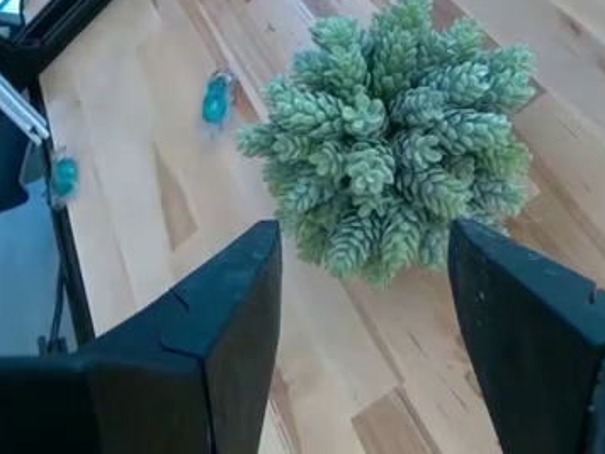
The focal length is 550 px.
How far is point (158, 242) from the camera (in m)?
0.48
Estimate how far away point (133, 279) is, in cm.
47.6
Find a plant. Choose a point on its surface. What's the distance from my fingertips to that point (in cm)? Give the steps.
Where the fingertips would meet: at (373, 242), depth ≈ 10.9 cm
Plant: at (388, 147), depth ≈ 25.1 cm
Forward = object depth − fingertip depth = 25.1 − 10.9 = 14.2 cm
Right of the fingertips ≈ 2.0 cm
Down from the fingertips ≈ -1.9 cm
Distance = √(forward² + right² + down²) = √(14.2² + 2.0² + (-1.9)²) = 14.5 cm
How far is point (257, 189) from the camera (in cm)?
44.1
